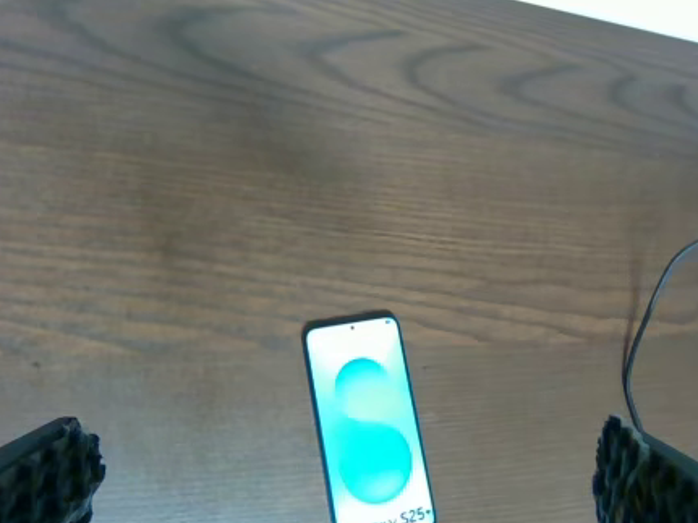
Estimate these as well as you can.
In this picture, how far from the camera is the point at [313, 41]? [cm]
45.0 centimeters

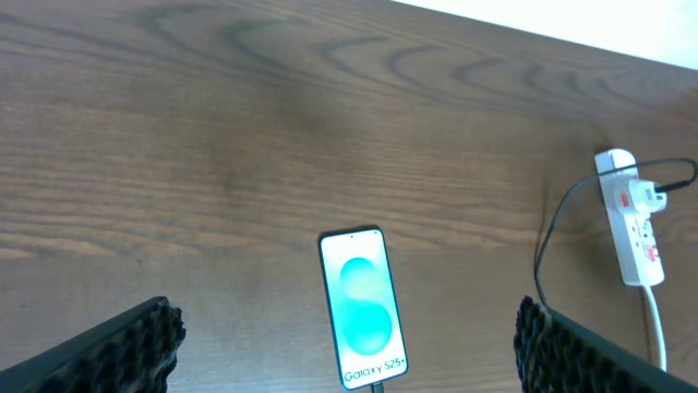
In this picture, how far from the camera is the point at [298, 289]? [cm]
36.6 centimeters

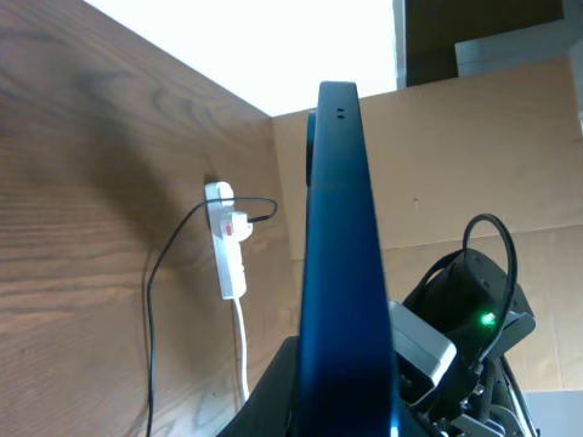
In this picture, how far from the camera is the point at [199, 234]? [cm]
66.4 centimeters

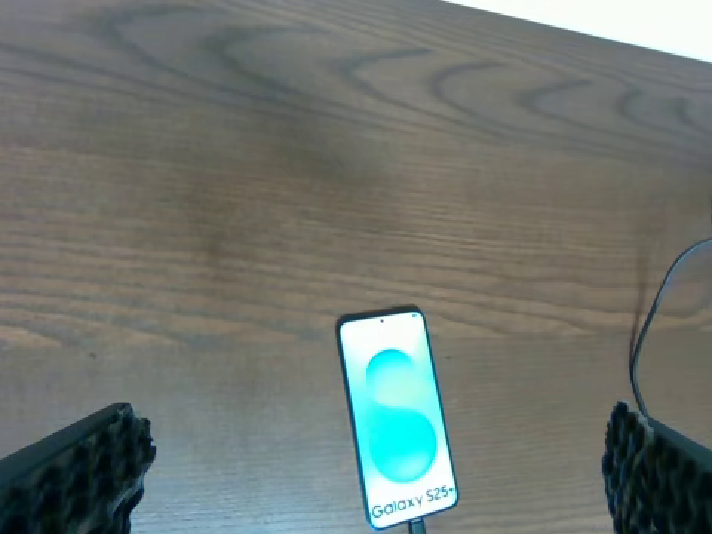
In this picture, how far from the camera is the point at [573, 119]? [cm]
51.3 centimeters

